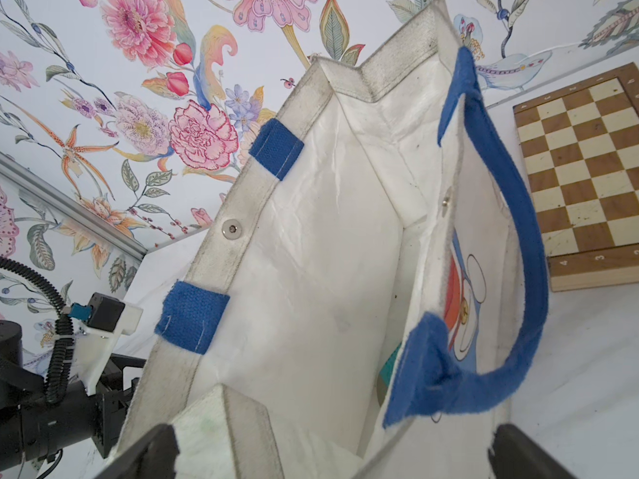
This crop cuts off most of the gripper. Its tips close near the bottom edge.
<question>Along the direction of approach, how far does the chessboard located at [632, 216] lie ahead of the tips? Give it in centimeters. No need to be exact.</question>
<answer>21 cm.</answer>
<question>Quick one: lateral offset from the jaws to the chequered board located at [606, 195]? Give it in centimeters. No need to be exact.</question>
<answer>It comes to 25 cm right.</answer>
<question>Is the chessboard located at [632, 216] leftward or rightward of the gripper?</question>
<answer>Right.</answer>
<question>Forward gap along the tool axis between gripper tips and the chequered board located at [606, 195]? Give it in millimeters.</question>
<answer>235 mm from the fingertips.</answer>
